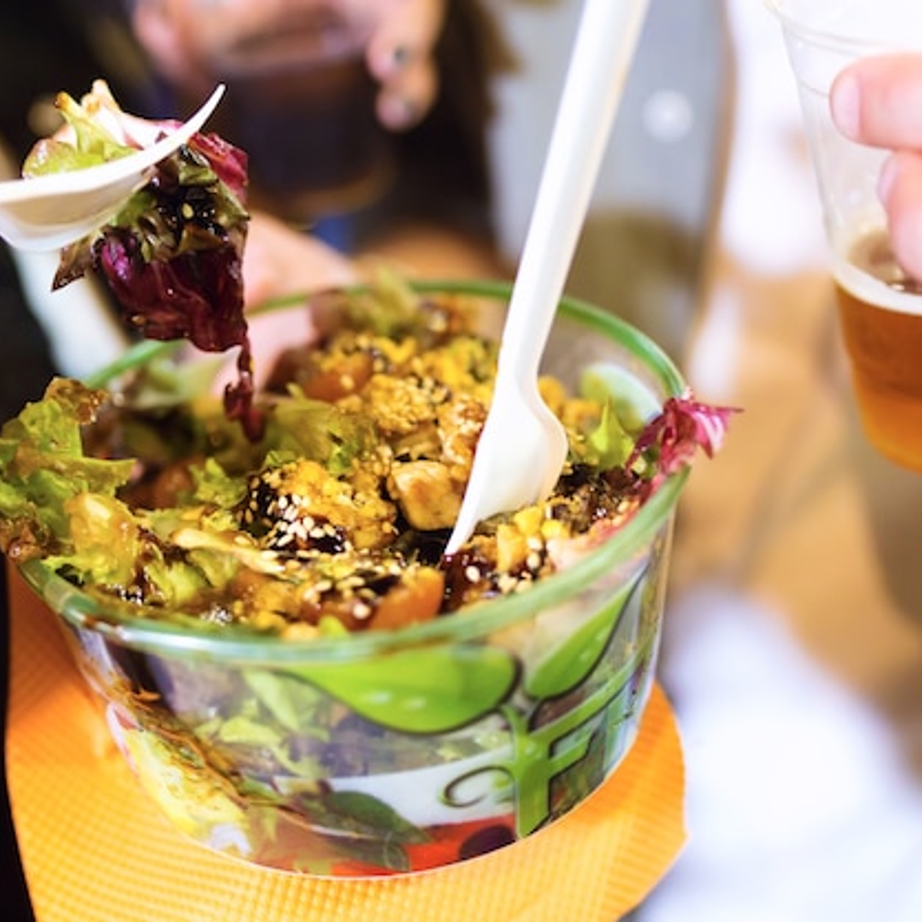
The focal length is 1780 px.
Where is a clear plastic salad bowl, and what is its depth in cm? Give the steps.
Location: (399, 695)
Opposite edges: (147, 788), (664, 589)
Size in pixels = sqrt((664 - 147)^2 + (788 - 589)^2) = 554 px
Physical size ≈ 12.2 cm
Distance = focal length * physical size / size in pixels = 1780 * 12.2 / 554 = 39.2 cm
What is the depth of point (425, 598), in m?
0.39
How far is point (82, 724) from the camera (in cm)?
46.5
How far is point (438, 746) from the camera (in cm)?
38.4
